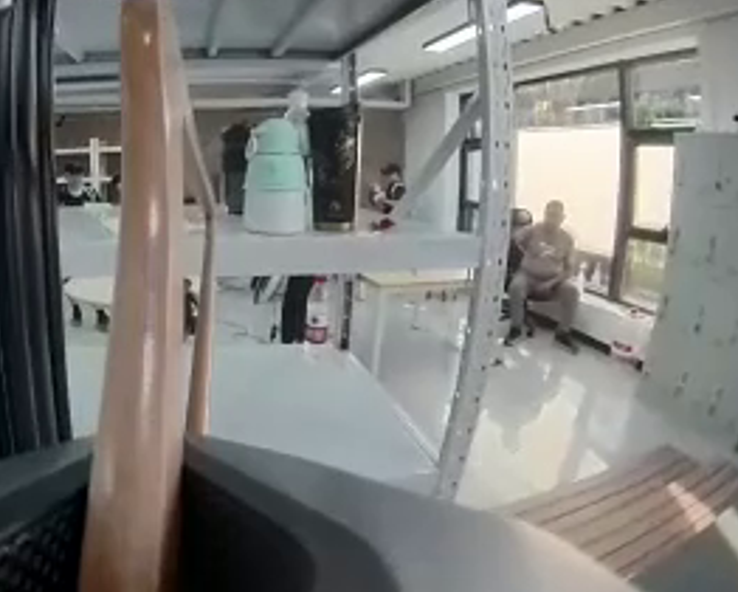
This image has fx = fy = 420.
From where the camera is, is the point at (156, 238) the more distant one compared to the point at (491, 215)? Nope.
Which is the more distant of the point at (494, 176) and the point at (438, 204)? The point at (438, 204).
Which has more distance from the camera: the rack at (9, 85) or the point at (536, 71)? The point at (536, 71).
